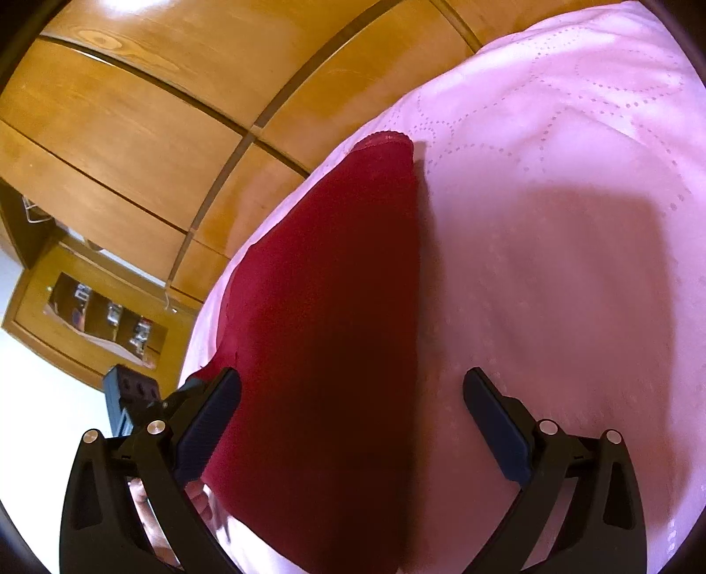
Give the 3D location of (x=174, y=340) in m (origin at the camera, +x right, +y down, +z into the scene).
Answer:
(-1.560, 0.366, 2.030)

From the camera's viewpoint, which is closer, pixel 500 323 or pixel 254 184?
pixel 500 323

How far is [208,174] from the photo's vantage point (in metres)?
0.48

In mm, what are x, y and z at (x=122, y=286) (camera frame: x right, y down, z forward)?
(-1994, -106, 1755)

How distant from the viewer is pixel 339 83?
0.33 m

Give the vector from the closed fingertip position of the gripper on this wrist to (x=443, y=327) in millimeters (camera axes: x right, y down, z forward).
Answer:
(44, -22, 1)

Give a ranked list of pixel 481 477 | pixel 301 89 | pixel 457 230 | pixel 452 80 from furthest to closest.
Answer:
1. pixel 301 89
2. pixel 452 80
3. pixel 457 230
4. pixel 481 477

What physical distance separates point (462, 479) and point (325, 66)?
479mm

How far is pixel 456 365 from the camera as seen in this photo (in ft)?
0.38

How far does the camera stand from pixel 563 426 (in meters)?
0.07

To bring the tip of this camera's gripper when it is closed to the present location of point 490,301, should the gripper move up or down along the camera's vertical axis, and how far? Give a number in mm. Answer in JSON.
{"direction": "up", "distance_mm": 35}

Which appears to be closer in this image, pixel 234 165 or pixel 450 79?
pixel 450 79

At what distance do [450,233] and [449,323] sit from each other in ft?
0.18

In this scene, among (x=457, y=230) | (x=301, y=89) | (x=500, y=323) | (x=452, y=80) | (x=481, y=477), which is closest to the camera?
(x=481, y=477)

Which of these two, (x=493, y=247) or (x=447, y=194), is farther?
(x=447, y=194)

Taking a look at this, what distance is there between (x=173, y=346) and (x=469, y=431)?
2.54 meters

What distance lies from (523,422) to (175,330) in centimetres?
254.7

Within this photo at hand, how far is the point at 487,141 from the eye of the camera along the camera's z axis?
15.0 centimetres

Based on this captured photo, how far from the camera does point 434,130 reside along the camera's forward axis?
0.673 feet

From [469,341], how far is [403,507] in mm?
87

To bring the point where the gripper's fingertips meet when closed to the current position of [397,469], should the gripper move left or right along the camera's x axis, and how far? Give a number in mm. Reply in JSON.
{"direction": "right", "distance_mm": 21}

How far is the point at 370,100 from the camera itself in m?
0.35

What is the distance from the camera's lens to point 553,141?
11.0 centimetres

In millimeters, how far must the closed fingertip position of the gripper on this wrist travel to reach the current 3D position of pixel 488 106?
224

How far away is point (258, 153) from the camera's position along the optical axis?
17.48 inches

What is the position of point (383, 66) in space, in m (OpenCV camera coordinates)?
(0.046, -0.341, 0.294)

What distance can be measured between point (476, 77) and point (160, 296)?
8.319 feet
